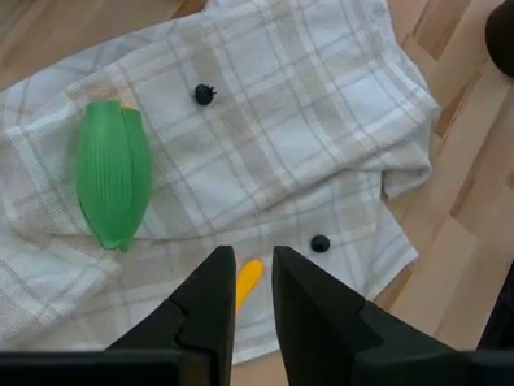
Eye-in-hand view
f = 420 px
Is the dark berry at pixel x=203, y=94 offset to the left relative to the end effector? True or false?
true
Judging by the photo, is the white checked towel at pixel x=281, y=159 left of the gripper fingertips or right of them?
right
Vertically in the frame, which direction is the white checked towel at pixel x=281, y=159 from the dark berry: down or up?
down
